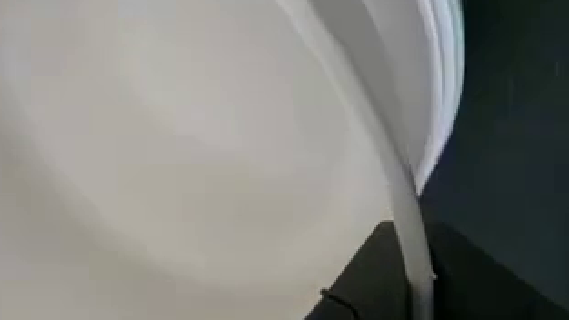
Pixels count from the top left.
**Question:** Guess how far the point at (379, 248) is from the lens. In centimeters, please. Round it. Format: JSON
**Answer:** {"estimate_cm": 9}

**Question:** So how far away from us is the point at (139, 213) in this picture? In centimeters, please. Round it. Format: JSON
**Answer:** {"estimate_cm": 17}

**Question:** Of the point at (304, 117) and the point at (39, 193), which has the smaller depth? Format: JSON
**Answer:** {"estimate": "point at (304, 117)"}

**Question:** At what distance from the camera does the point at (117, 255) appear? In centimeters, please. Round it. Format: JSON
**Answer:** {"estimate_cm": 18}

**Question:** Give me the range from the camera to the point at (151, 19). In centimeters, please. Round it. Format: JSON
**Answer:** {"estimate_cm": 15}

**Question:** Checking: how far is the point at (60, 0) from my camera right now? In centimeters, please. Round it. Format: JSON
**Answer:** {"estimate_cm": 15}

